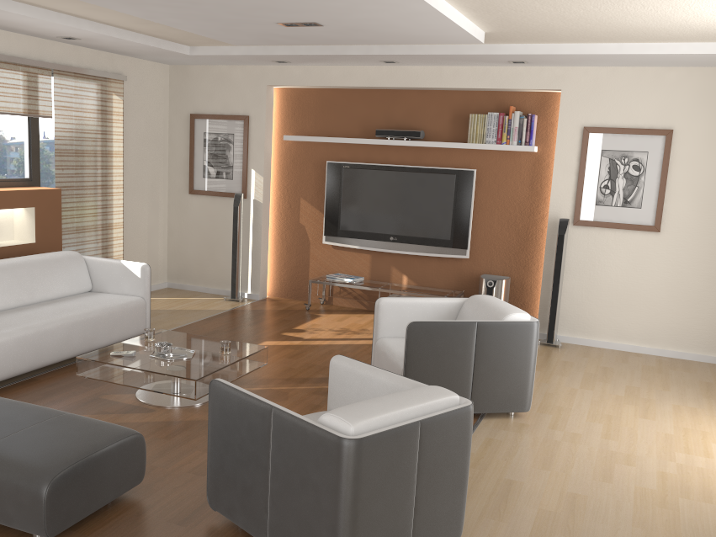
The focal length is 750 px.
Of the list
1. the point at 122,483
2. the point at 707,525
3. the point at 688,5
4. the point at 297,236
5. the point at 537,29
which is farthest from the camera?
the point at 297,236

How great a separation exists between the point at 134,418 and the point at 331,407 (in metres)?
1.45

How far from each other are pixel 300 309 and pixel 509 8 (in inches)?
159

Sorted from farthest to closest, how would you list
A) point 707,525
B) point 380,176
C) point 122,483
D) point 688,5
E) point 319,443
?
point 380,176 → point 688,5 → point 707,525 → point 122,483 → point 319,443

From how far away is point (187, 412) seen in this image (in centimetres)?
464

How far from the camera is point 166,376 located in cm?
476

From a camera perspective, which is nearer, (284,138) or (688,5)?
(688,5)

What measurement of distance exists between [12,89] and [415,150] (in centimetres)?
379

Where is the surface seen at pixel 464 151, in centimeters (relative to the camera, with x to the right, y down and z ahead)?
(105, -115, 747)

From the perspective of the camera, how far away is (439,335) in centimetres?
466

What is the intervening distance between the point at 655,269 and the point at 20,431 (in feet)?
17.9

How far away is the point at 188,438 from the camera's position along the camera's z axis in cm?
424

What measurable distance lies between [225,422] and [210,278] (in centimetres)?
539

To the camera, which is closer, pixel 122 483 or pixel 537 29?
pixel 122 483

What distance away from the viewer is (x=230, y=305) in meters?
7.83

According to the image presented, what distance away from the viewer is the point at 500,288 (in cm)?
720

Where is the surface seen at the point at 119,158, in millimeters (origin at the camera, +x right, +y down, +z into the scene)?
(-2457, -1128, 7612)

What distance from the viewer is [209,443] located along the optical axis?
3298mm

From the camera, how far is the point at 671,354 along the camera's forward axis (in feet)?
22.2

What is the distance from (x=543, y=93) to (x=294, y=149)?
266 cm

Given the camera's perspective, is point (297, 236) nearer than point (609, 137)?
No

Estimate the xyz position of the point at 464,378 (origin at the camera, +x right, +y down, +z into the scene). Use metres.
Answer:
(0.68, 0.70, 4.75)

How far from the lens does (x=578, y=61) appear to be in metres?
6.45
